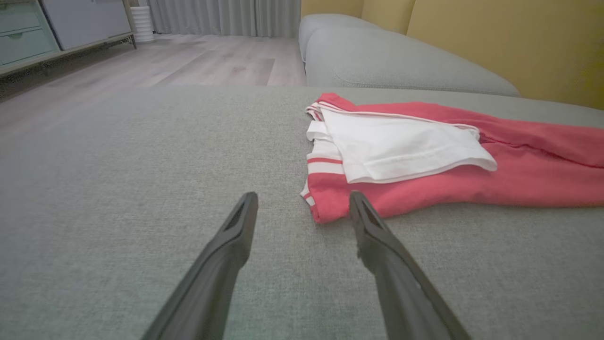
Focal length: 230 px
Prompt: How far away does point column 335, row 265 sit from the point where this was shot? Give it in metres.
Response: 0.145

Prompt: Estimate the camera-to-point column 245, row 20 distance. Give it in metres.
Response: 3.065

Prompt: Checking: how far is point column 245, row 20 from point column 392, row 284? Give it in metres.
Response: 3.794

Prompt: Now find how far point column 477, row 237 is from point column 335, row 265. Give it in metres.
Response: 0.105

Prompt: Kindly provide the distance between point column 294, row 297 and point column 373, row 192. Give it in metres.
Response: 0.091

